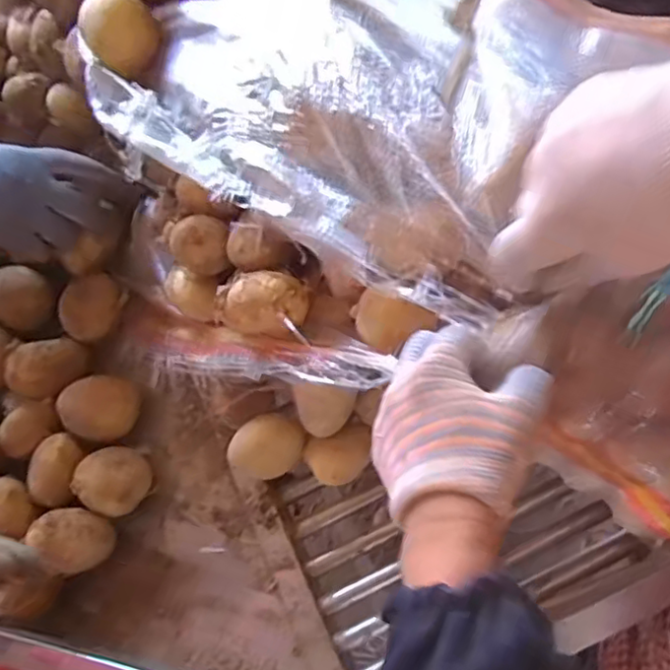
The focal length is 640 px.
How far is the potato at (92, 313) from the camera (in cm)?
58.8
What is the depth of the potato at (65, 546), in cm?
53.3
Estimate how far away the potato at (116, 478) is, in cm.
55.4
